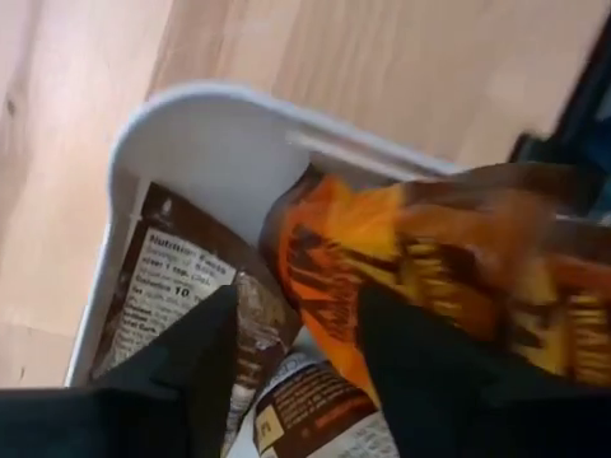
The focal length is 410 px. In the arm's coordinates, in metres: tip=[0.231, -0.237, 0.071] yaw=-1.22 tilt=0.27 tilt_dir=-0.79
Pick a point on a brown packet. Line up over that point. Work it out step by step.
Brown packet: at (187, 258)
Where the gripper would land: (237, 239)
Gap right in the image ≈ -0.022 m
Gap up in the image ≈ -0.007 m
Image right, in the arm's axes = (cos(yaw), sin(yaw)) = (cos(-1.22), sin(-1.22)) = (0.344, -0.939)
Image up, in the arm's axes = (-sin(yaw), cos(yaw)) = (0.939, 0.344)
Move = gap right × image right + gap up × image up = -0.022 × (0.344, -0.939) + (-0.007) × (0.939, 0.344) = (-0.014, 0.018) m
Target = tip + move = (0.231, -0.237) + (-0.014, 0.018) = (0.217, -0.219) m
Length of the move = √((-0.014)² + 0.018²) = 0.023 m
Lined up to begin with (within 0.02 m)? 0.023 ≥ 0.02, so no
